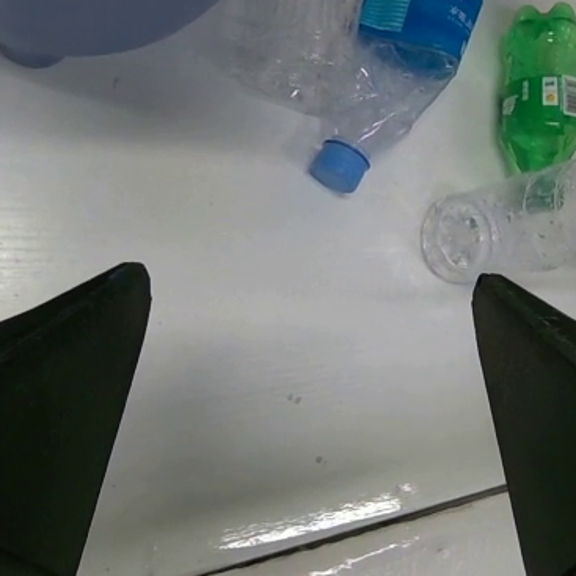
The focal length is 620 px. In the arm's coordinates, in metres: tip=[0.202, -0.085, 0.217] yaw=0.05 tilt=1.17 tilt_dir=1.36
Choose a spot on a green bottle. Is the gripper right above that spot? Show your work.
Green bottle: pixel (540, 126)
Where the gripper would land: (120, 312)
Gap right in the image ≈ 0.277 m
Gap up in the image ≈ 0.141 m
Image right, in the arm's axes = (cos(yaw), sin(yaw)) = (cos(0.05), sin(0.05)) = (0.999, 0.050)
Image up, in the arm's axes = (-sin(yaw), cos(yaw)) = (-0.050, 0.999)
Move = gap right * image right + gap up * image up = 0.277 * (0.999, 0.050) + 0.141 * (-0.050, 0.999) = (0.270, 0.155) m
New position = tip + move = (0.202, -0.085) + (0.270, 0.155) = (0.472, 0.070) m
Distance to move = sqrt(0.270^2 + 0.155^2) = 0.311 m
Lined up (within 0.02 m)? 0.311 >= 0.02, so no
